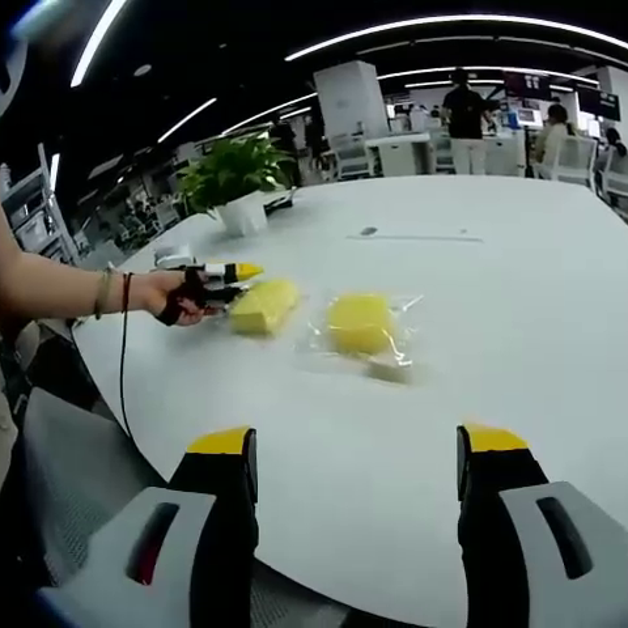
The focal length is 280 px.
### If a divider were set up midway between the potted plant and the yellow silicone block at pixel (359, 317), which compartment would the potted plant end up in, from the camera's view: left or right? Answer in JSON.
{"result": "left"}

### Poking the yellow silicone block at pixel (359, 317) so it drifts away from the potted plant: left or right side, as the camera sees it? Answer in JSON.
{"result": "left"}

### If a portrait-mode effect kept the foreground crisp and blurred the background, which of the potted plant or the yellow silicone block at pixel (359, 317) would end up sharper? Answer in JSON.
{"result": "the yellow silicone block"}

### Is the sign of range_to(the potted plant) minus range_to(the yellow silicone block at pixel (359, 317)) negative or positive? Answer in JSON.
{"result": "positive"}

